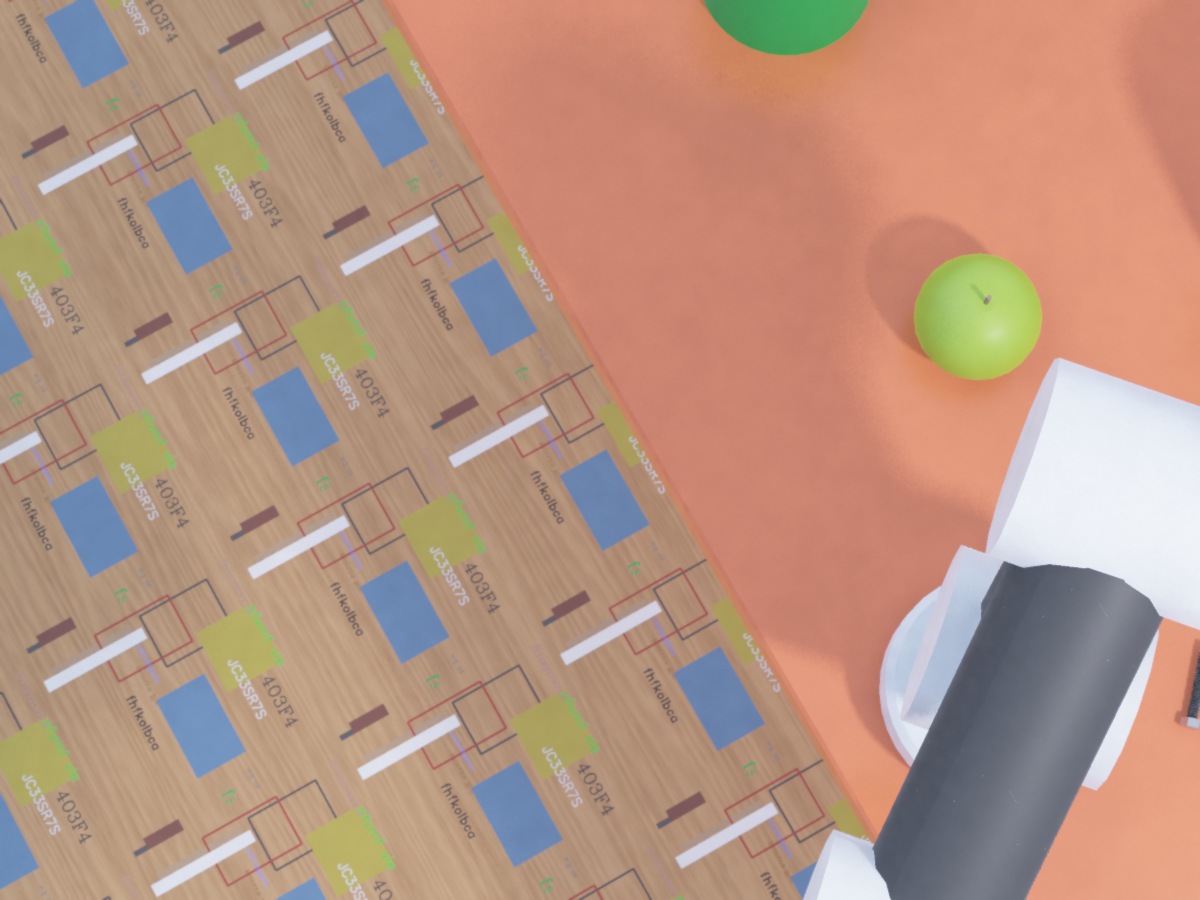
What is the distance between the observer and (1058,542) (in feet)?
3.229

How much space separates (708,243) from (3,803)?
2.718 ft

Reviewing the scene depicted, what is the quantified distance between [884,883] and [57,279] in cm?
109.4

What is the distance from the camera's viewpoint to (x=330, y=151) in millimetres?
1960

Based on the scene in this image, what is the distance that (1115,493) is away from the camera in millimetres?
972

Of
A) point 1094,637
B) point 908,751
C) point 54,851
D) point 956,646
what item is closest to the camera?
point 1094,637

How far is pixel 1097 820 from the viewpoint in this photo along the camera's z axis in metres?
1.245

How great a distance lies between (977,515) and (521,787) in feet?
2.218

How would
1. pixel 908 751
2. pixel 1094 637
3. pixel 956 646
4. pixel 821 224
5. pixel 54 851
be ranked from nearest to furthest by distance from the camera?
pixel 1094 637, pixel 956 646, pixel 908 751, pixel 821 224, pixel 54 851

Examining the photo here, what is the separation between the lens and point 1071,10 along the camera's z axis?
4.344 feet

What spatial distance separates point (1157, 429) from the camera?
98.0 centimetres

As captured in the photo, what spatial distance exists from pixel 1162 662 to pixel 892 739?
0.456ft

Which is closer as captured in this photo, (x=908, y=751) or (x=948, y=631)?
(x=948, y=631)

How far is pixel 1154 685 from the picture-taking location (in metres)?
1.258

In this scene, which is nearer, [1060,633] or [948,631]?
[1060,633]

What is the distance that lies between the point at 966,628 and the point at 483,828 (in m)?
0.815

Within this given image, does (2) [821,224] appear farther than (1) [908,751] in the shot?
Yes

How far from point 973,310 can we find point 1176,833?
0.271 meters

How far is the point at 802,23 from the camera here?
4.181ft

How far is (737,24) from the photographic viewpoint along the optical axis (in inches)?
51.16

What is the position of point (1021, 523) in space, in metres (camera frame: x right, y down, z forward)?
(0.161, 0.028, 0.983)

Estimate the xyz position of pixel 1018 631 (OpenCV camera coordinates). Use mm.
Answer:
(163, 71, 1001)

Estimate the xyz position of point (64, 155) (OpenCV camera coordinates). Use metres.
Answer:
(-0.407, -0.224, 1.960)
